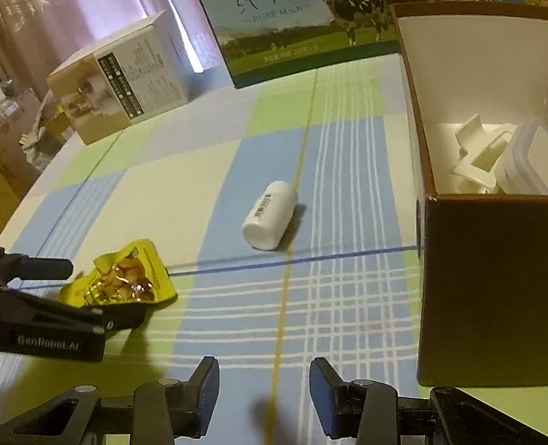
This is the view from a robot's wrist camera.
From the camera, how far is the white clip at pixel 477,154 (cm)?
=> 23.5 centimeters
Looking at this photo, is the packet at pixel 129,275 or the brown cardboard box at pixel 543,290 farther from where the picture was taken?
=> The packet
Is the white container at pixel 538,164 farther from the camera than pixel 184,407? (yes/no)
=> Yes
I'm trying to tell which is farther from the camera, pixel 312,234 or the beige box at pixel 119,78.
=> The beige box at pixel 119,78
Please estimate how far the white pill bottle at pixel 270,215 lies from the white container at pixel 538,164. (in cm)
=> 17.7 centimeters
